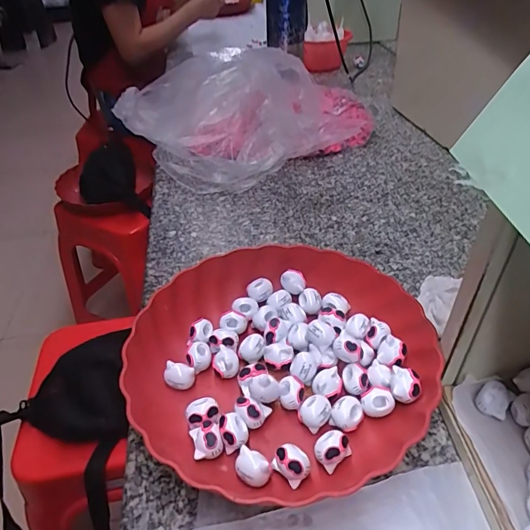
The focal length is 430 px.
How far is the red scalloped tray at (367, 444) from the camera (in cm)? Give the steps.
Edge pixels: (121, 375), (440, 375)
Actual size ≈ 27.6 cm
Size in pixels = 440 - 121 = 319 px
Depth = focal length × actual size / size in pixels = 430 × 27.6 / 319 = 37.2 cm
